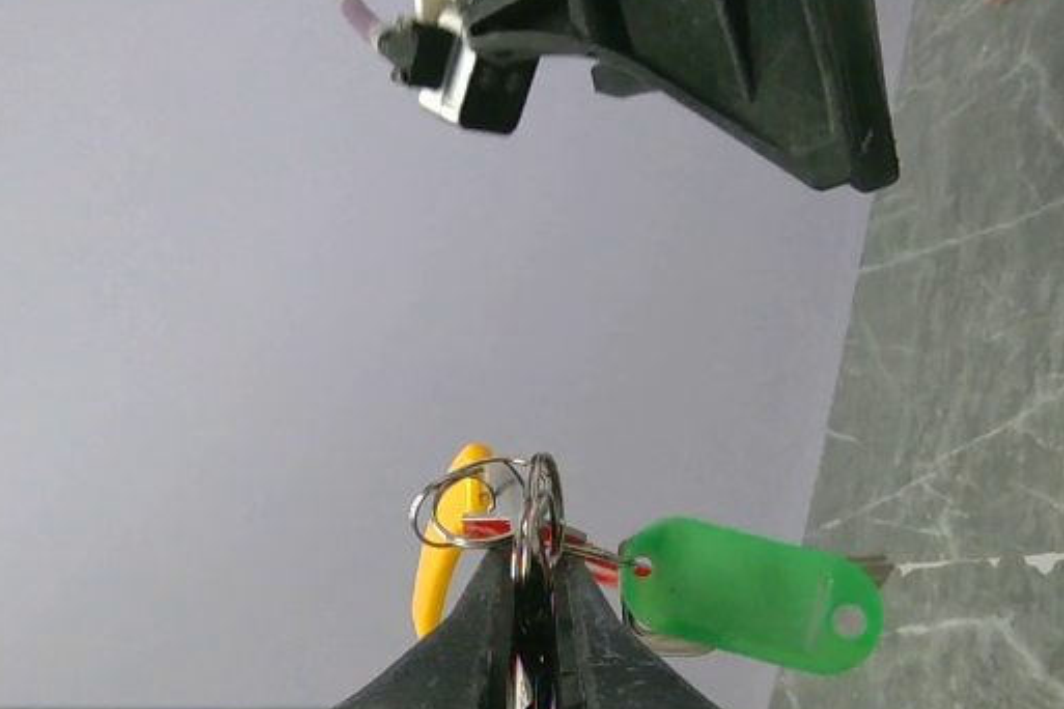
- How far away from the viewer does the green-tagged key at pixel (x=733, y=591) sit?
- 16.3 cm
- Can I get the width of the green-tagged key at pixel (x=733, y=591)?
- 2.4 cm
- Length of the green-tagged key at pixel (x=733, y=591)?
- 5.0 cm
- distance from the green-tagged key at pixel (x=733, y=591) to the yellow-tagged key at pixel (x=465, y=498)?
- 6.4 cm
